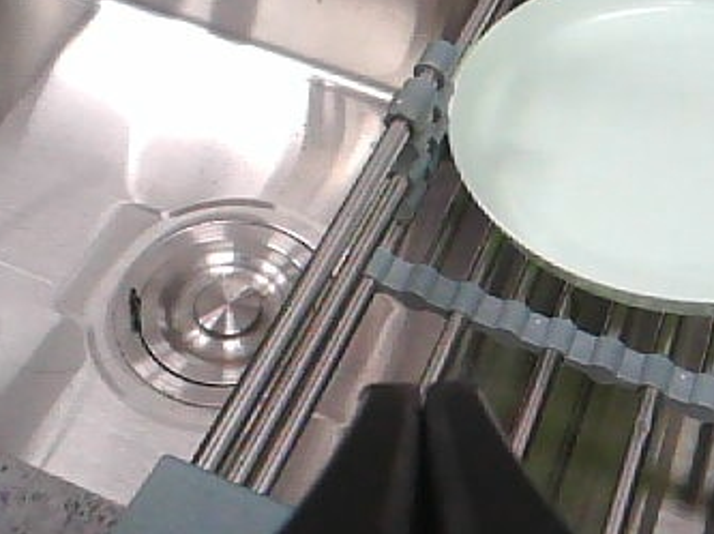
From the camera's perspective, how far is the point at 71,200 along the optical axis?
1.876 feet

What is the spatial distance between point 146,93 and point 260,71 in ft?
0.215

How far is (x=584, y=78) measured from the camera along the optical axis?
0.422 m

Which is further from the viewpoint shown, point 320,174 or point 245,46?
point 245,46

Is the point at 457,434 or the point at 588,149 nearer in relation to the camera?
the point at 457,434

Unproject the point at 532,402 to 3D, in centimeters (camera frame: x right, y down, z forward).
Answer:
(5.9, 4.5, 35.7)

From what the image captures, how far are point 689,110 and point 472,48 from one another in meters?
0.089

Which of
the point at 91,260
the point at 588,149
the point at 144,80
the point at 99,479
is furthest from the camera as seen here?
the point at 144,80

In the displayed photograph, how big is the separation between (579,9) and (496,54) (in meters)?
0.051

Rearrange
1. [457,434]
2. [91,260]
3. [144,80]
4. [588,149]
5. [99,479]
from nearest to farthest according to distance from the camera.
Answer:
1. [457,434]
2. [588,149]
3. [99,479]
4. [91,260]
5. [144,80]

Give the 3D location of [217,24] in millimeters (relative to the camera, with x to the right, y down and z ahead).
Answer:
(-82, -143, 627)

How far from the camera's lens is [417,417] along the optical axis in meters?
0.108

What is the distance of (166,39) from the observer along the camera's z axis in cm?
63.5

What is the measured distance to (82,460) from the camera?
0.486 meters

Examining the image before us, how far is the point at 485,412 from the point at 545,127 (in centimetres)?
31.3

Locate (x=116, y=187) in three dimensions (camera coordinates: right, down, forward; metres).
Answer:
(-0.128, -0.043, 0.576)

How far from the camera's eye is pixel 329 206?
56.6cm

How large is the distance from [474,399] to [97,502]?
0.546 ft

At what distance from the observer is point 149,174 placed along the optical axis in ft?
1.904

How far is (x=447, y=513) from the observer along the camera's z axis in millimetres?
90

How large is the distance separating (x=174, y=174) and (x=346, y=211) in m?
0.260

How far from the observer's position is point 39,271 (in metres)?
0.546
